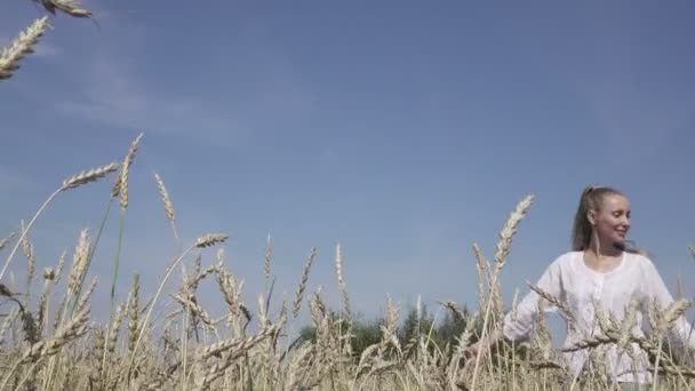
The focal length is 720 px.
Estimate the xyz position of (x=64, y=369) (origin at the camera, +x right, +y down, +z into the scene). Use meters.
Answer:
(-1.09, 0.67, 2.79)

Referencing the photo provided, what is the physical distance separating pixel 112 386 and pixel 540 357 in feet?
5.34

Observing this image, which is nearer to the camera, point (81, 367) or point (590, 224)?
point (81, 367)

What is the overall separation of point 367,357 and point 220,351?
3.92 feet

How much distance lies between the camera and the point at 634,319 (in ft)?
5.30

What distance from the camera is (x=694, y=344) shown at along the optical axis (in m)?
4.25

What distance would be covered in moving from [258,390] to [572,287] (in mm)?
3897

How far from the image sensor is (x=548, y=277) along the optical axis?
5984mm

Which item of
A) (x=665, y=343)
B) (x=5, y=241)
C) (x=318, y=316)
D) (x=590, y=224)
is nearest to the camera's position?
(x=318, y=316)

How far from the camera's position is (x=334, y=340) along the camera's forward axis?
94.1 inches

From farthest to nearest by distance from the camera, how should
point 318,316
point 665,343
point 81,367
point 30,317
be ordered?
point 665,343, point 81,367, point 318,316, point 30,317

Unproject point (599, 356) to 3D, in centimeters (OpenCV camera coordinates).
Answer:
(102, 65, 291)

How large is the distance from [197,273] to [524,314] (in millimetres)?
3349

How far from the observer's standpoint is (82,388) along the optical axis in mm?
3021

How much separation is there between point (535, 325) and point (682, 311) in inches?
66.4

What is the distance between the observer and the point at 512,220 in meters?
1.46

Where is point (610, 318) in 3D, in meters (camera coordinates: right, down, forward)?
(0.85, 0.39, 2.32)

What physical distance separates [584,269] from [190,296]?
166 inches

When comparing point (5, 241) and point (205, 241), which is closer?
point (205, 241)

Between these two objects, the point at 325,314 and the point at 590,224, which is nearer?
the point at 325,314

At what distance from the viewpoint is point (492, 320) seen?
2926 mm

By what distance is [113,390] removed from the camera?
6.81ft

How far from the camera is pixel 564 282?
5.79 metres
